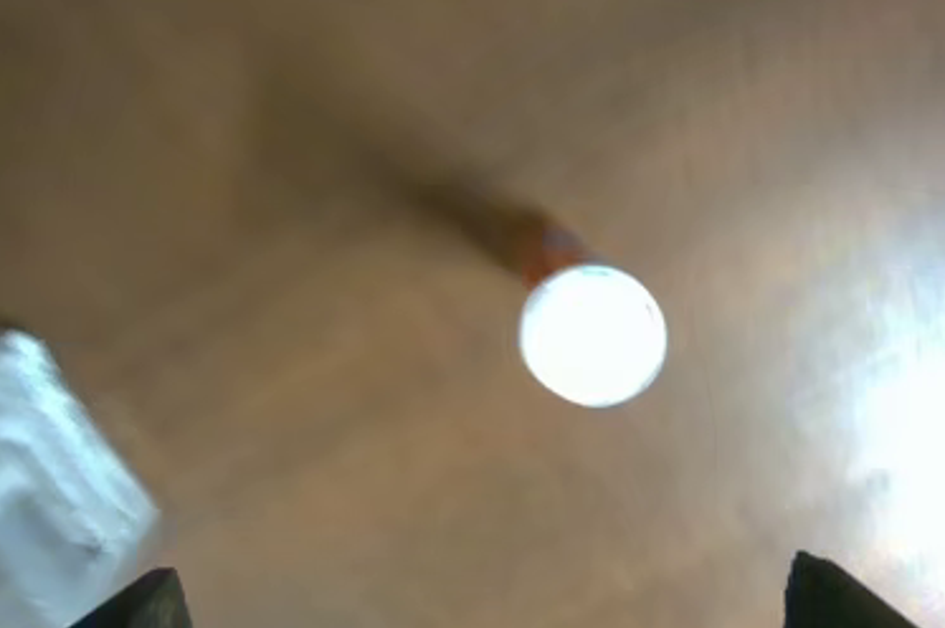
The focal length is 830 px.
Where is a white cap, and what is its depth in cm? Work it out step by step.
Position in the image: (594, 338)
Opposite edges: (520, 335), (665, 335)
Size in pixels = 665 - 520 = 145 px
True size ≈ 3.7 cm
Distance = focal length × true size / size in pixels = 830 × 3.7 / 145 = 21.2 cm
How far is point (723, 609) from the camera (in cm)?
37.1
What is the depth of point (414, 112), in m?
0.332
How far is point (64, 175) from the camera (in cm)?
34.2
